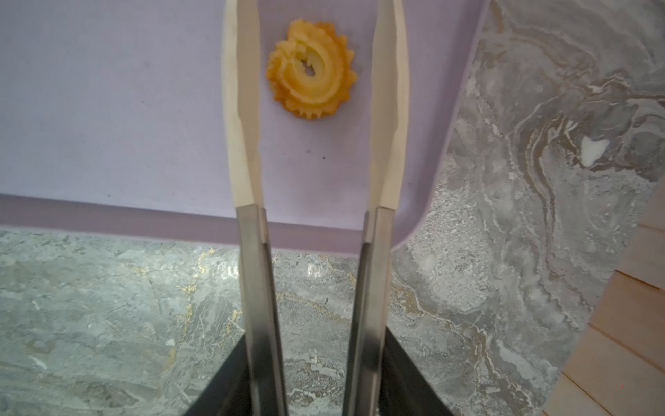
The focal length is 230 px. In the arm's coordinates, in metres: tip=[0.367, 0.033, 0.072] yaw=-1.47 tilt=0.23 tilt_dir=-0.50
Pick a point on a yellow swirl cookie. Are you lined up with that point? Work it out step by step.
Yellow swirl cookie: pixel (312, 94)
Spot straight below the gripper: (315, 263)
Offset right in the picture ≈ -0.003 m
Offset up in the picture ≈ 0.093 m
Picture right, in the arm's axes = (cos(yaw), sin(yaw)) = (cos(-1.47), sin(-1.47)) = (0.101, -0.995)
Picture up, in the arm's axes = (-sin(yaw), cos(yaw)) = (0.995, 0.101)
Move = offset right · picture right + offset up · picture up = -0.003 · (0.101, -0.995) + 0.093 · (0.995, 0.101) = (0.092, 0.012) m
Goal = tip + move = (0.367, 0.033) + (0.092, 0.012) = (0.459, 0.045) m
Length of the move = √(0.092² + 0.012²) = 0.093 m
Lined up (within 0.02 m)? 0.093 ≥ 0.02, so no
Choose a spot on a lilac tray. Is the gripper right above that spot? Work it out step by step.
Lilac tray: pixel (114, 150)
Spot straight below the gripper: (315, 263)
Offset right in the picture ≈ -0.101 m
Offset up in the picture ≈ 0.066 m
Picture right, in the arm's axes = (cos(yaw), sin(yaw)) = (cos(-1.47), sin(-1.47)) = (0.101, -0.995)
Picture up, in the arm's axes = (-sin(yaw), cos(yaw)) = (0.995, 0.101)
Move = offset right · picture right + offset up · picture up = -0.101 · (0.101, -0.995) + 0.066 · (0.995, 0.101) = (0.055, 0.107) m
Goal = tip + move = (0.367, 0.033) + (0.055, 0.107) = (0.422, 0.140) m
Length of the move = √(0.055² + 0.107²) = 0.120 m
Lined up (within 0.02 m)? 0.120 ≥ 0.02, so no
